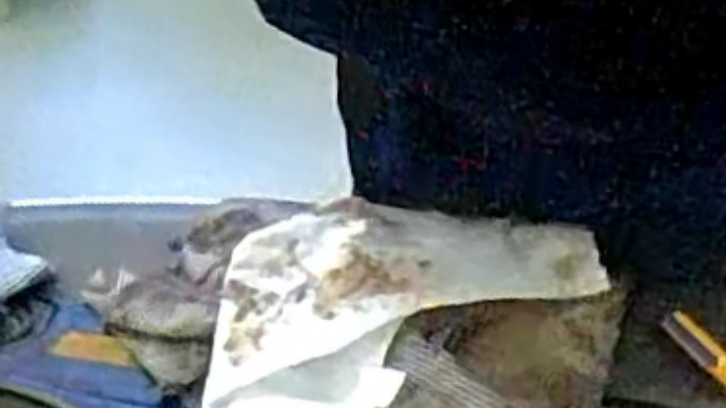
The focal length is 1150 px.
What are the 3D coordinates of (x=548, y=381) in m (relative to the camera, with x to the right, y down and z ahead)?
(0.099, 0.095, 0.613)

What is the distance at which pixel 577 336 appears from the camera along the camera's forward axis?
0.638m

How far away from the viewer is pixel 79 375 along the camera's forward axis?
2.027ft

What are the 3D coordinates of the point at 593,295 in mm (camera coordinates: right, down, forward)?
(132, 52, 662)

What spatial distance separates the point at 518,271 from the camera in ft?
2.168

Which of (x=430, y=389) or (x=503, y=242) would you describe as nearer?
(x=430, y=389)

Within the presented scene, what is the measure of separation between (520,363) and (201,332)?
0.580ft

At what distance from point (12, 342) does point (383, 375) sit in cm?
22.0

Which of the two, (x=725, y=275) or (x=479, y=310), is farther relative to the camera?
(x=725, y=275)

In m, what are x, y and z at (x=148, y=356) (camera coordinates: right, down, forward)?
(-0.119, 0.084, 0.628)

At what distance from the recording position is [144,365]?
2.041 feet

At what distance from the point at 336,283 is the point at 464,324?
0.075 m

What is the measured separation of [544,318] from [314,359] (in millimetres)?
130

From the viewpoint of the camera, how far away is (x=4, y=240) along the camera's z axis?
27.76 inches

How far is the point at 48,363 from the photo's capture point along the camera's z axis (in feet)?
2.077

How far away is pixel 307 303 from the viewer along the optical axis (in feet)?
2.068

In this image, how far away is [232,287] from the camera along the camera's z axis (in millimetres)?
648

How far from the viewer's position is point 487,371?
23.72 inches

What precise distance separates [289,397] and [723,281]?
27.3 centimetres

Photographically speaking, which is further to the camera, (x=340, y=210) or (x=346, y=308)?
(x=340, y=210)

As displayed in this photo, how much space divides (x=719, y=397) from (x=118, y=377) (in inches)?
13.13
